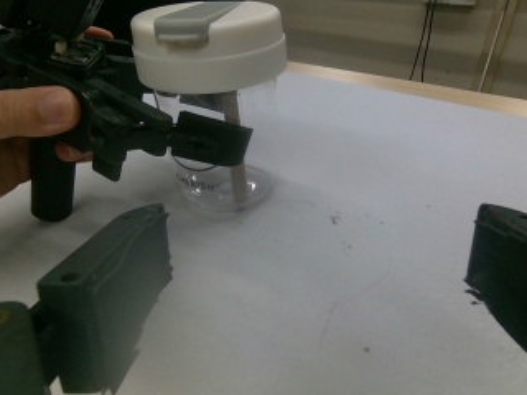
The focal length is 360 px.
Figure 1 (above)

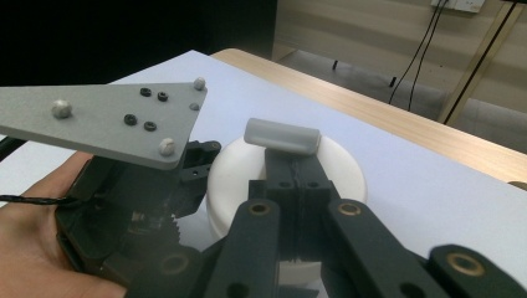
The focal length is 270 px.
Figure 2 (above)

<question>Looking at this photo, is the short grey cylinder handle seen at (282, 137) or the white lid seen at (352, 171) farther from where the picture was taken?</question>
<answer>the white lid</answer>
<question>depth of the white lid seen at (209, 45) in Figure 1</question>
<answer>164 mm</answer>
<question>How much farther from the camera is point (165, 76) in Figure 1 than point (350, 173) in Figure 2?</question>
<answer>38 mm</answer>
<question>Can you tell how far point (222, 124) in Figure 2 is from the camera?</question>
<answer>351 mm</answer>
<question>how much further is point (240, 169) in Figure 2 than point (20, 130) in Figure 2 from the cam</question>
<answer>55 mm</answer>
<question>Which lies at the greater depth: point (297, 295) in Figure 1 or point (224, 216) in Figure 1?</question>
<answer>point (224, 216) in Figure 1</answer>
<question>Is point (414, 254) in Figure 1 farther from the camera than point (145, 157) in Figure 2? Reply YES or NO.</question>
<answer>YES</answer>
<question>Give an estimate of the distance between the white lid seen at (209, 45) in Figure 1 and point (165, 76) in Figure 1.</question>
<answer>26 mm</answer>
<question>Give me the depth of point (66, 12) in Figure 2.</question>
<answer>641 mm</answer>
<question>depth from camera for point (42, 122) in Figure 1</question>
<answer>156 mm</answer>
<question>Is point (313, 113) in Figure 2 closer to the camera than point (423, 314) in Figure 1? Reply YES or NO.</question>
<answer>NO</answer>
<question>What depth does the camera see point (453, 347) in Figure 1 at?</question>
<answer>152 mm</answer>
